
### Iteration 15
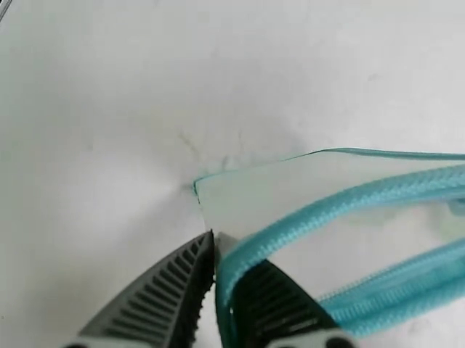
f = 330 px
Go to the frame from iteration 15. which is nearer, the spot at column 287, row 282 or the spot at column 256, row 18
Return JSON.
{"estimate": "spot at column 287, row 282"}

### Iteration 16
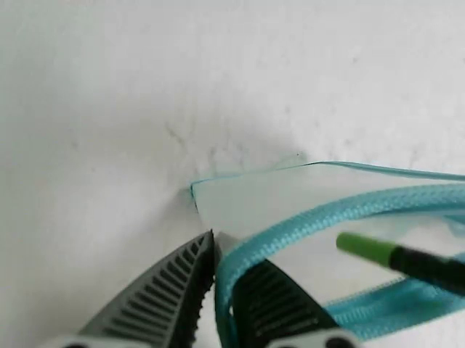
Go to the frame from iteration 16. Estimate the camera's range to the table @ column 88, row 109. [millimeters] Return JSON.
{"estimate_mm": 309}
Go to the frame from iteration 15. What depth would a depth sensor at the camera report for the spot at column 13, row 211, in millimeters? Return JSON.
{"estimate_mm": 293}
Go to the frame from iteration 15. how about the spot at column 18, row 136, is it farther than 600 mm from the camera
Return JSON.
{"estimate": false}
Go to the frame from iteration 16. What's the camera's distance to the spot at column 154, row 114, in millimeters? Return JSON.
{"estimate_mm": 309}
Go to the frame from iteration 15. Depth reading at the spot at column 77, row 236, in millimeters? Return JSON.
{"estimate_mm": 291}
